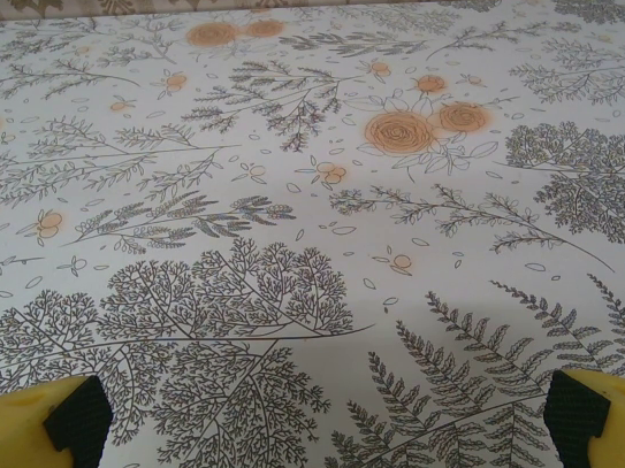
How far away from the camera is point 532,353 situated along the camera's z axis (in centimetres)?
17.3

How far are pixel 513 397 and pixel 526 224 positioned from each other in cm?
8.7

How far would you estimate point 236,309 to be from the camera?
192 millimetres

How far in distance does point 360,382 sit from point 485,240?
0.091 m

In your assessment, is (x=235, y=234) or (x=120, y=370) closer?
(x=120, y=370)

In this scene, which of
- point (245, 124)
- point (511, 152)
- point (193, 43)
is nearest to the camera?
point (511, 152)

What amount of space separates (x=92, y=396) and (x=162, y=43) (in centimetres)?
31.6

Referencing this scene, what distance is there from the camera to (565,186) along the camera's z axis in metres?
0.228

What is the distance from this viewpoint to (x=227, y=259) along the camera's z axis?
0.685ft

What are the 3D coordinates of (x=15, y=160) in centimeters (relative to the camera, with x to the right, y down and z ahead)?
(-17.2, -4.3, 26.0)

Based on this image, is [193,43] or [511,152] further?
[193,43]

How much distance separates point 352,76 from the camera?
0.301 meters

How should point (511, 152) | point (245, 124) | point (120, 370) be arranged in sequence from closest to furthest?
point (120, 370)
point (511, 152)
point (245, 124)

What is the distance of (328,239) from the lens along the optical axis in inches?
8.41

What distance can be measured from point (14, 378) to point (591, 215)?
264mm

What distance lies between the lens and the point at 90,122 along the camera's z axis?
0.923ft

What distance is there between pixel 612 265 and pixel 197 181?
20.6cm

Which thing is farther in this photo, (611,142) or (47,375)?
(611,142)

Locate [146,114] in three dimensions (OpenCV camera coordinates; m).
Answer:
(-0.104, -0.075, 0.283)

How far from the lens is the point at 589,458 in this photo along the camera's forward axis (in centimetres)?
8.1

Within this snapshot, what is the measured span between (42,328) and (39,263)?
36 mm

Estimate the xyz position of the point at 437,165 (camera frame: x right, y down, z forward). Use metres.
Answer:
(0.068, -0.038, 0.243)

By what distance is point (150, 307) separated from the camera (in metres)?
0.195
